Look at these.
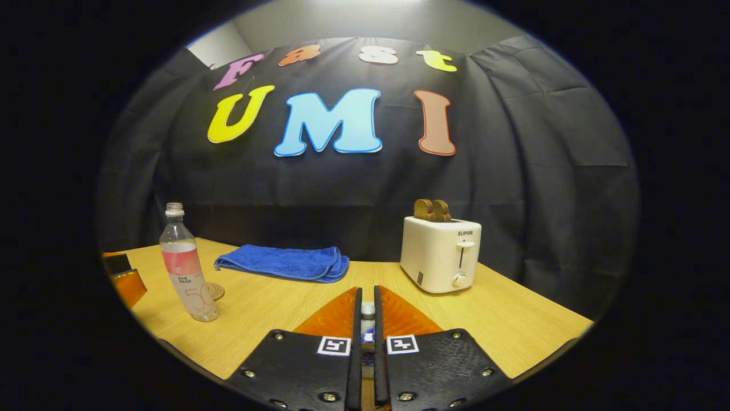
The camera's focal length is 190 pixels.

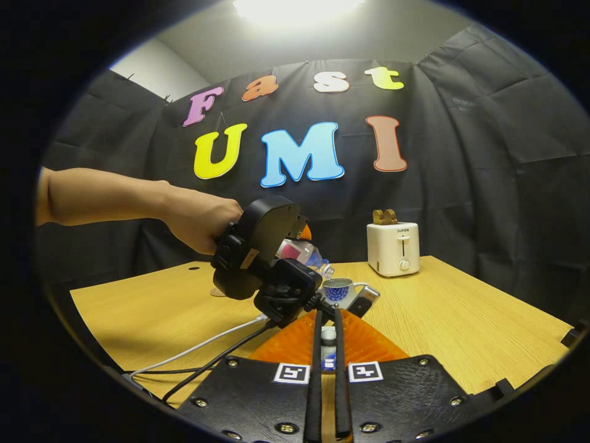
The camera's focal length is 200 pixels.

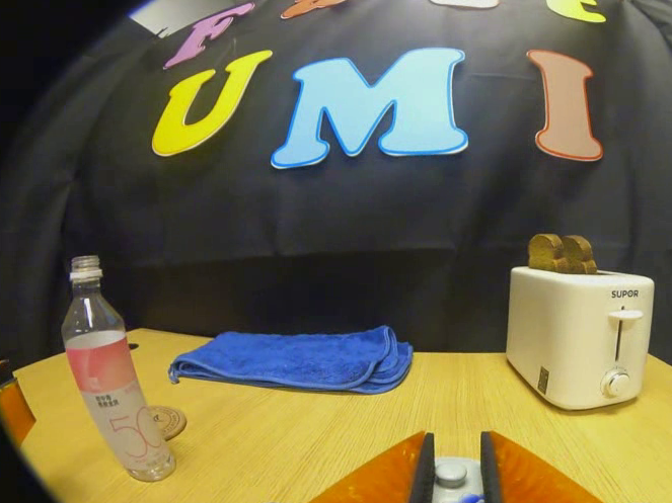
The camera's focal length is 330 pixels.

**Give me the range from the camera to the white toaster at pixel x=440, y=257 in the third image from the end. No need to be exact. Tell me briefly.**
Estimated at 315 millimetres.

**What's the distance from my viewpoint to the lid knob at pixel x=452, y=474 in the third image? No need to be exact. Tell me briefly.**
That's 91 millimetres.

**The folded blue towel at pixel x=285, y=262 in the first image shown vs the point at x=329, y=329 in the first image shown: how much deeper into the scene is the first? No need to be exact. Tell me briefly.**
Close to 348 millimetres.

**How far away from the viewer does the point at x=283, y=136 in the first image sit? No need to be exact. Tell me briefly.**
It's about 520 millimetres away.

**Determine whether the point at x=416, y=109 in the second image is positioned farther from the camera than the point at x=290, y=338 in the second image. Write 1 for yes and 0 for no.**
1

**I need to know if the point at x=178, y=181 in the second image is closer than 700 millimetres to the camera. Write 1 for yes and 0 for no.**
0

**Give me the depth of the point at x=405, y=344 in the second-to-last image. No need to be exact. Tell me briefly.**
About 186 millimetres.

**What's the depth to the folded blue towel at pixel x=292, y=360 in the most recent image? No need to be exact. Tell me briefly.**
I'd say 447 millimetres.

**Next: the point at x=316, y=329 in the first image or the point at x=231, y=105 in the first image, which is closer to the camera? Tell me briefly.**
The point at x=316, y=329 in the first image, by the look of it.

